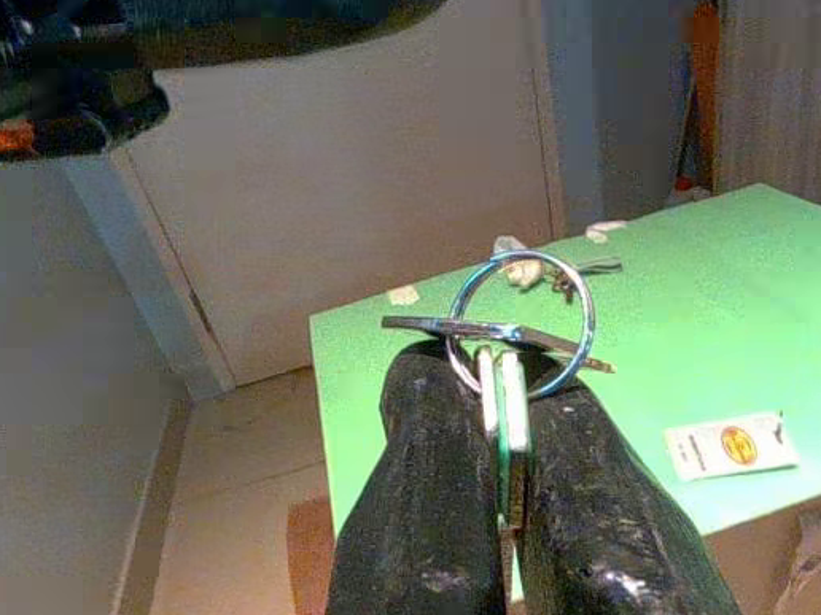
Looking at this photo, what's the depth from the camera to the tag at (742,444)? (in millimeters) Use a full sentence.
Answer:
From where the picture was taken, the tag at (742,444) is about 462 mm away.
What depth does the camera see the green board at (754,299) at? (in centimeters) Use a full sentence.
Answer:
The depth of the green board at (754,299) is 60.7 cm.
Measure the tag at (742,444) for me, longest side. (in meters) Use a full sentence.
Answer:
The length of the tag at (742,444) is about 0.083 m.
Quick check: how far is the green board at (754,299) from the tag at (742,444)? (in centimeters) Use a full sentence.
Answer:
The direct distance between the green board at (754,299) and the tag at (742,444) works out to 20.2 cm.
